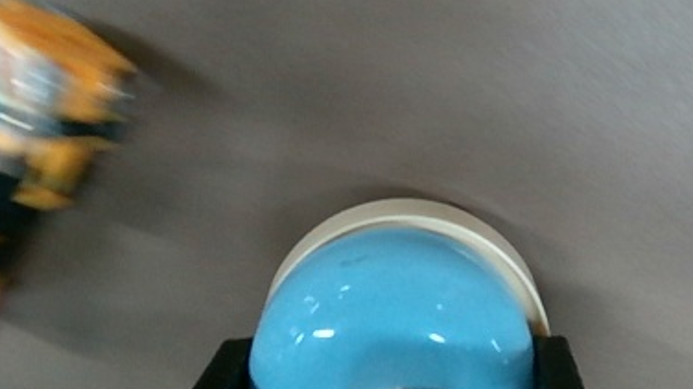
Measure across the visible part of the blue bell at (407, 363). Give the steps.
Real span ≈ 5.3 cm
Edge pixels: (253, 344), (533, 379)
Span in pixels = √((533 - 253)² + (379 - 344)²) = 282 px
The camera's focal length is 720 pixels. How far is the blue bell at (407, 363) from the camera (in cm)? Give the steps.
Depth = focal length × real span / span in pixels = 720 × 5.3 / 282 = 13.5 cm
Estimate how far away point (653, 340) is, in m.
0.173
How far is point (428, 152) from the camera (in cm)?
16.7
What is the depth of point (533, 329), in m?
0.154
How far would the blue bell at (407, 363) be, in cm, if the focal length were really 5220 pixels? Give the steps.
Depth = focal length × real span / span in pixels = 5220 × 5.3 / 282 = 98.1 cm
